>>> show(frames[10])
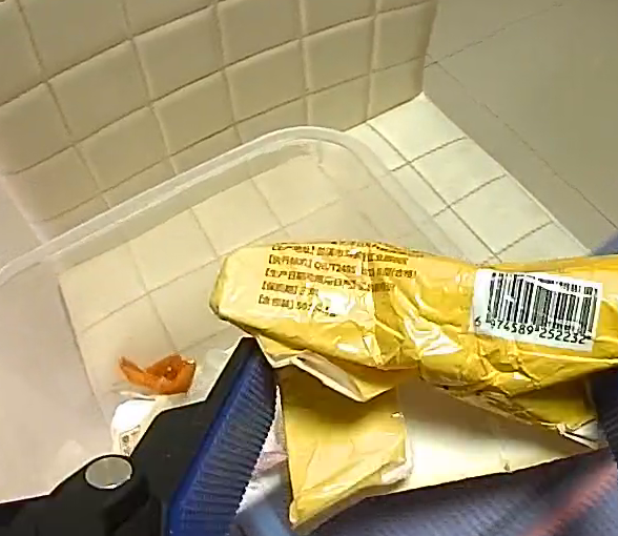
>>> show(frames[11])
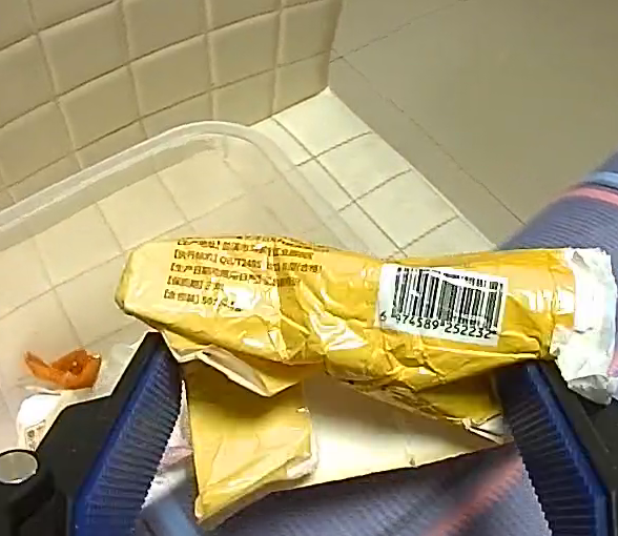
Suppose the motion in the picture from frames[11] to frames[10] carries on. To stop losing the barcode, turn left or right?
Right
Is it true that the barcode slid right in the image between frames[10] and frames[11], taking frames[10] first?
No
